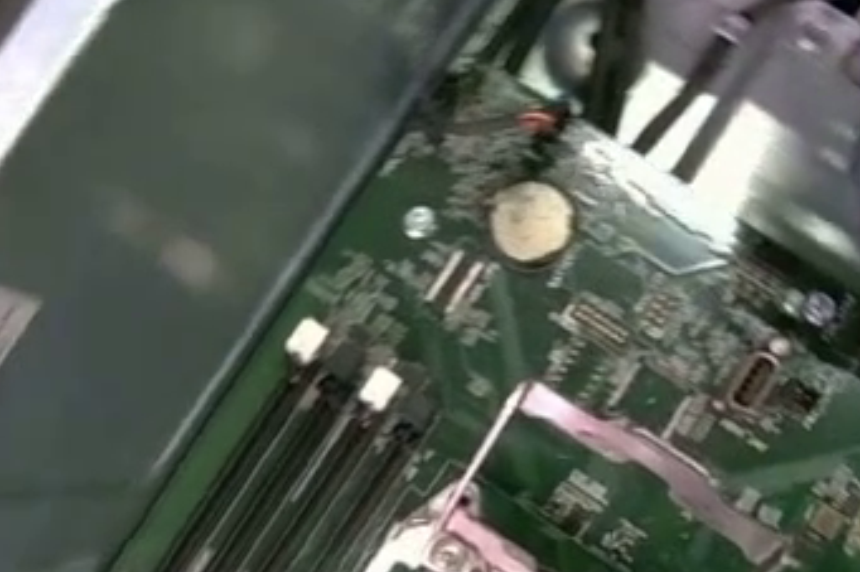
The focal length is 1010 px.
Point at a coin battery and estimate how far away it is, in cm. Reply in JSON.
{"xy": [533, 225], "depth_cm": 24.4}
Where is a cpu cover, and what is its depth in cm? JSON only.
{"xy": [626, 492], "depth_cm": 24.4}
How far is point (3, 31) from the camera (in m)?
0.099
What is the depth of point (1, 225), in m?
0.127
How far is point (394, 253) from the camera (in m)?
0.250
